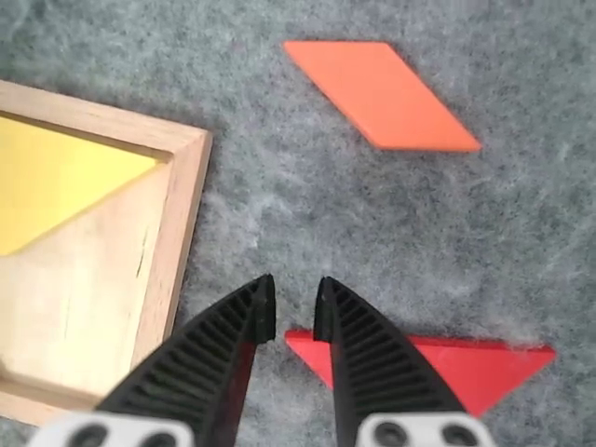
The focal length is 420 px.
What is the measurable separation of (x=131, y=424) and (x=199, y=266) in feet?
0.29

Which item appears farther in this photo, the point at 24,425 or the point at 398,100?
the point at 24,425

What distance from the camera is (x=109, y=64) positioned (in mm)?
156

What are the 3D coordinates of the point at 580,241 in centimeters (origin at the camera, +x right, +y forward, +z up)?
(10.1, 15.0, -0.8)

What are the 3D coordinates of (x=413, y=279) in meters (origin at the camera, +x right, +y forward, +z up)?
(0.044, 0.155, -0.023)

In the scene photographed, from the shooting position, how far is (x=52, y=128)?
0.15m

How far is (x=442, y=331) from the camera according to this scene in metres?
0.16

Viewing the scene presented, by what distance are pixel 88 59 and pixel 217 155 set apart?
59 millimetres

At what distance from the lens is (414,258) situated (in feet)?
0.51

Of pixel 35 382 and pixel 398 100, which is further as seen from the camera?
pixel 35 382

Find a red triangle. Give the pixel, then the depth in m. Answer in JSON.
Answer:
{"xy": [466, 368], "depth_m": 0.150}

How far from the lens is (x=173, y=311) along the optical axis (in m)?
0.16

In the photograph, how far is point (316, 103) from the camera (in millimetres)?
152

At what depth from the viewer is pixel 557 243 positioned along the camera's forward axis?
150 mm

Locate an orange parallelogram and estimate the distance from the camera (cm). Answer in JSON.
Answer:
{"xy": [383, 93], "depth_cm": 14.3}

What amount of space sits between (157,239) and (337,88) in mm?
83

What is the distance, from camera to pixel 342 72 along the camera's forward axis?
0.469 ft

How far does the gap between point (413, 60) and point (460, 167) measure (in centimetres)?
4.1
